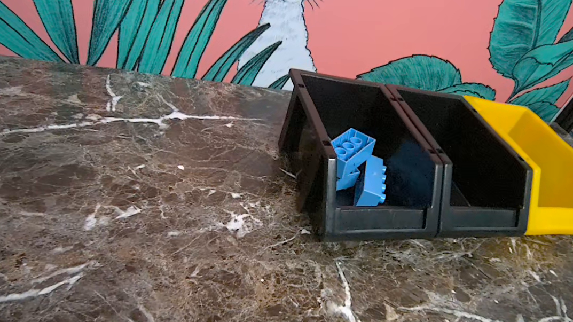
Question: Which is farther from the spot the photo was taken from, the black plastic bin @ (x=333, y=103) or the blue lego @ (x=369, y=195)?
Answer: The black plastic bin.

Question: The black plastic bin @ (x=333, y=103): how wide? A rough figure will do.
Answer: 18 centimeters.

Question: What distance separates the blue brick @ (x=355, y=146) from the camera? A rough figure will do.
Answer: 38 centimeters.

